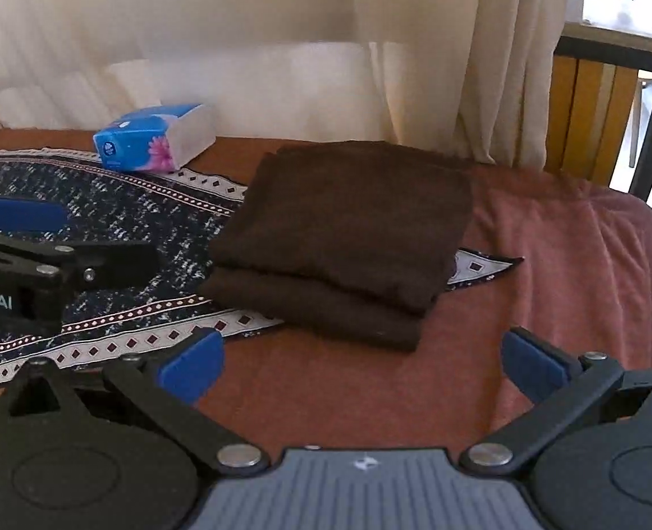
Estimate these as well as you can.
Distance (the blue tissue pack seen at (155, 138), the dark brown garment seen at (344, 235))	11.5 inches.
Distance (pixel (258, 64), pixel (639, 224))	16.9 inches.
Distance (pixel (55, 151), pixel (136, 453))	30.3 inches.
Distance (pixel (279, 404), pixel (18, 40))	32.6 inches.
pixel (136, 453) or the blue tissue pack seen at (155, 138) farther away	The blue tissue pack seen at (155, 138).
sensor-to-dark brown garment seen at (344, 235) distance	11.5 inches.
